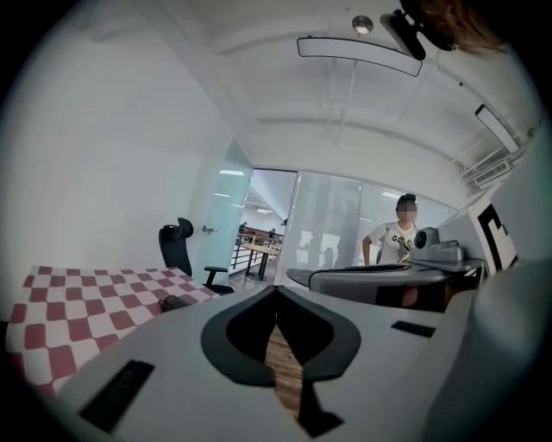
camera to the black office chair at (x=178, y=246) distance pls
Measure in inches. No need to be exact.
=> 35
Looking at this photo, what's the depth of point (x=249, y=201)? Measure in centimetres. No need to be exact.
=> 363
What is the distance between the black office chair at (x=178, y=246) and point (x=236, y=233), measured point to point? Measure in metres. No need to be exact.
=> 1.41
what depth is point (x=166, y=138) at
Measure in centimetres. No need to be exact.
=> 86
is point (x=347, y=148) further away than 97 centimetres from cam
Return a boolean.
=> true
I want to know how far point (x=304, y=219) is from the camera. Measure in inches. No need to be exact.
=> 83
